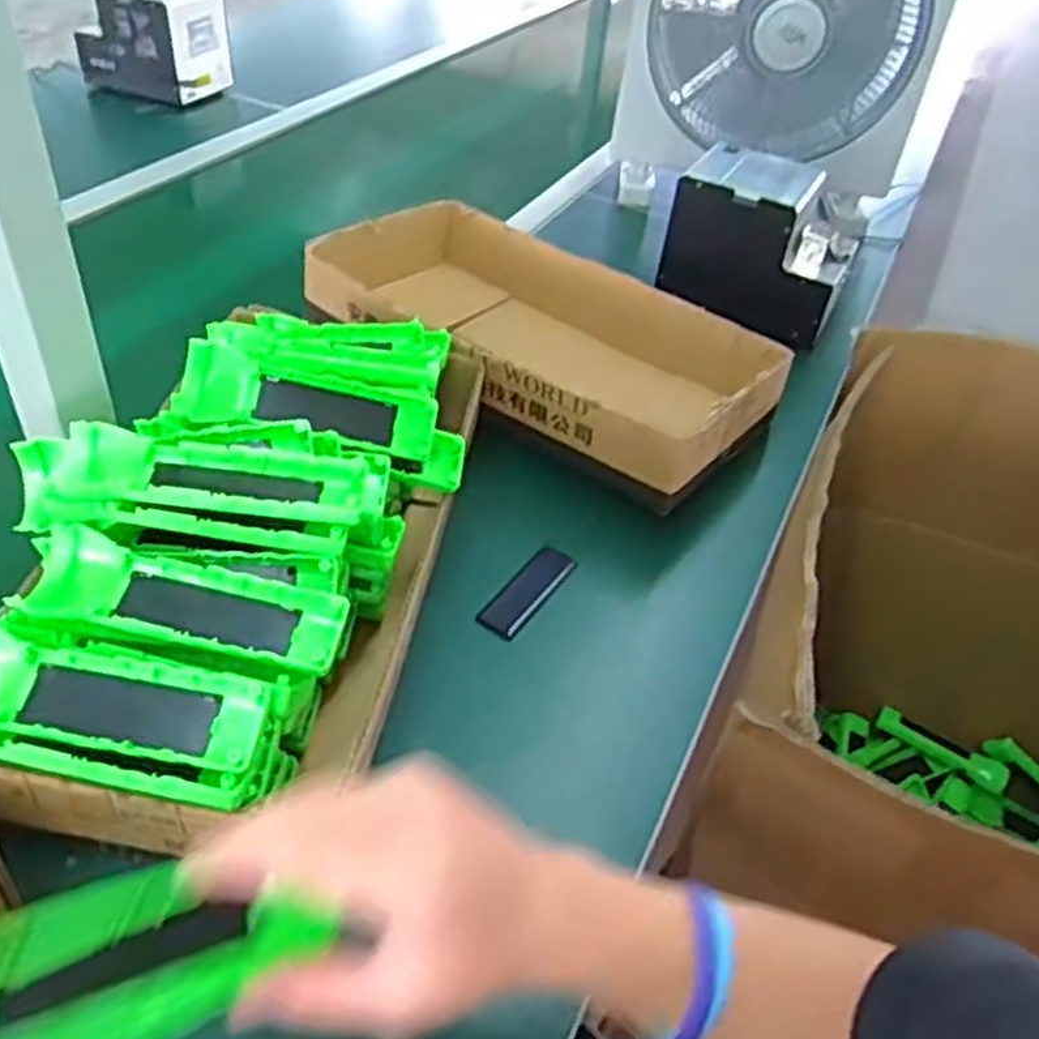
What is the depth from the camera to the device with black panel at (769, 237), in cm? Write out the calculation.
Edge pixels: (673, 201), (845, 278)
Actual size parallel to the image plane ≈ 19.7 cm
Size in the image = √((845 − 673)² + (278 − 201)²) = 188 px
Focal length ≈ 910 px
Depth = focal length × actual size ÷ size in the image = 910 × 19.7 ÷ 188 = 95.4 cm
